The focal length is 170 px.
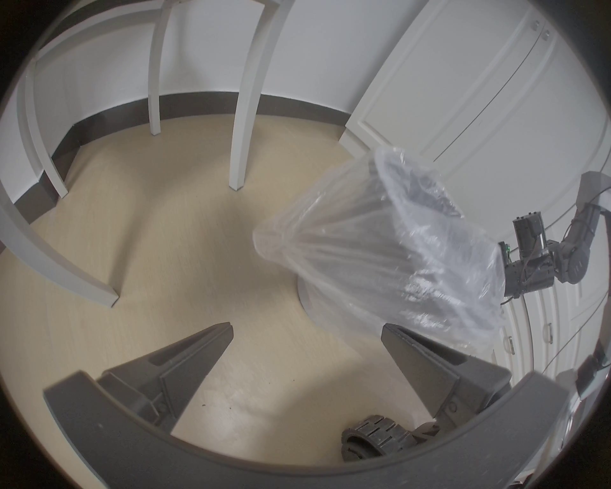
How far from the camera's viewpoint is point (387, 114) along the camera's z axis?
48.6 cm

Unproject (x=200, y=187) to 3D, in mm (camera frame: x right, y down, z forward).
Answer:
(-233, -127, 318)

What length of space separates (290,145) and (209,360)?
0.630 meters

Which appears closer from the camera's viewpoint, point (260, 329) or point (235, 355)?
point (235, 355)

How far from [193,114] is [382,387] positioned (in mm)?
983

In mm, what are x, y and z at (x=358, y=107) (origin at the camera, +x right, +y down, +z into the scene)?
(230, -591, 560)

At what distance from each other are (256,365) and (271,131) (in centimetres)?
71.1

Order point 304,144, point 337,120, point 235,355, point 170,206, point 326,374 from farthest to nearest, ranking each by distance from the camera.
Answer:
point 337,120, point 304,144, point 170,206, point 326,374, point 235,355

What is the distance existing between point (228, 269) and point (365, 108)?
77.3 centimetres

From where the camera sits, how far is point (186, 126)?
0.397 meters

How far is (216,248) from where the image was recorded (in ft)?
0.899

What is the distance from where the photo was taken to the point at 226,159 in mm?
387

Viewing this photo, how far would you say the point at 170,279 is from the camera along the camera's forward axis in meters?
0.218

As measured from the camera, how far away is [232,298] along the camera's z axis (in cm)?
24.7

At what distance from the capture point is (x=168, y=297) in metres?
0.203

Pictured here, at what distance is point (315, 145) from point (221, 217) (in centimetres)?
51.1

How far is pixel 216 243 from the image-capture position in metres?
0.278

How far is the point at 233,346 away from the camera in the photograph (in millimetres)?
214

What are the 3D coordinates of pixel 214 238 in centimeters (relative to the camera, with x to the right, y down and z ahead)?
(-16.8, -1.3, 28.1)

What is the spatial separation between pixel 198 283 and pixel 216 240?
0.085 metres

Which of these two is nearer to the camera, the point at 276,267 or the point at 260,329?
the point at 260,329

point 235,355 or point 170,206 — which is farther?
point 170,206

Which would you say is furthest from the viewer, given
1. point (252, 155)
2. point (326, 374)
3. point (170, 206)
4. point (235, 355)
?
point (252, 155)
